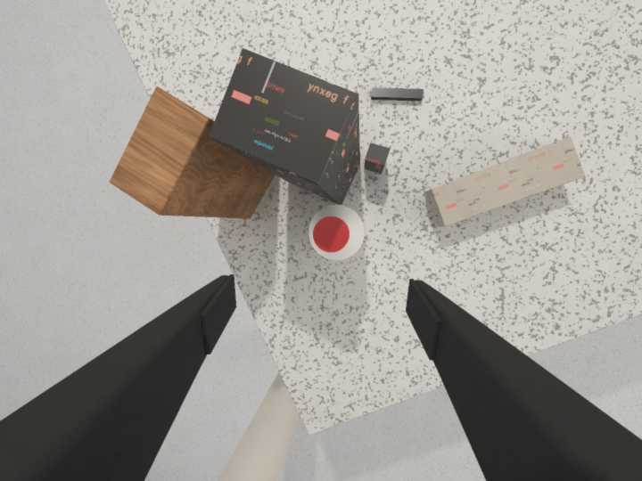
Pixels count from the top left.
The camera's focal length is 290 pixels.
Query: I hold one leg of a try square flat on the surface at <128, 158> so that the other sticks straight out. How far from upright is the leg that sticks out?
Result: 0°
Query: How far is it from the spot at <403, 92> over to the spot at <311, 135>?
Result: 0.25m
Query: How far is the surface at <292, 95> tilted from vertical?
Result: 90°
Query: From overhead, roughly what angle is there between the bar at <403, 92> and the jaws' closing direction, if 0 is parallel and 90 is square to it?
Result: 4°
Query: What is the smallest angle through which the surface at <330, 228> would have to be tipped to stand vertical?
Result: 90°
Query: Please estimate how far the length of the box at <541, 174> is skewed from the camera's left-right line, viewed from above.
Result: 21°
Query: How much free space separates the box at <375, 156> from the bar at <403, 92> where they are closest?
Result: 0.07m
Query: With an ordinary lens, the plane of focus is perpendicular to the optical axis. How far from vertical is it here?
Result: 81°
